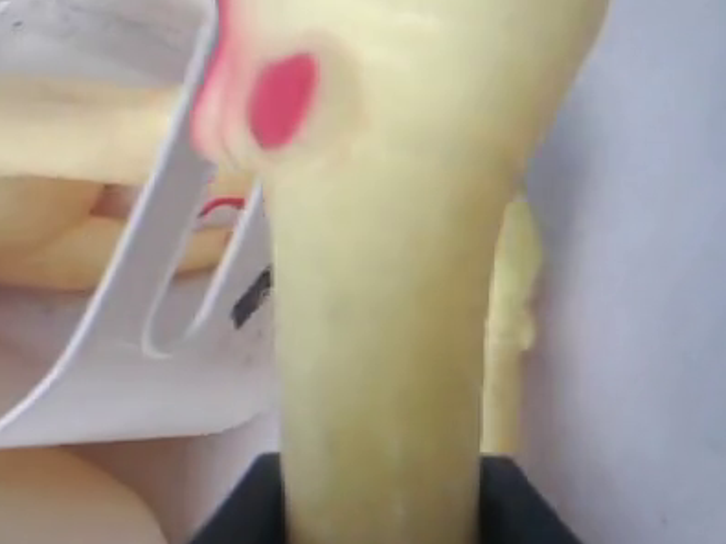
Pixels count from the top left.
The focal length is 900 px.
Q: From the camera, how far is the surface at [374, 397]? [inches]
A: 3.6 in, roughly.
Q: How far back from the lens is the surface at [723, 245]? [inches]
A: Roughly 11.8 in from the viewpoint.
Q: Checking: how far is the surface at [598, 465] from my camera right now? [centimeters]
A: 30.0 cm from the camera.
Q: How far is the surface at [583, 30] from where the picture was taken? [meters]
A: 0.097 m.
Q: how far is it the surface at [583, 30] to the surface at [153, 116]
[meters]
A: It's about 0.224 m.
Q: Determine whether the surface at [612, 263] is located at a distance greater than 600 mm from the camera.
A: no
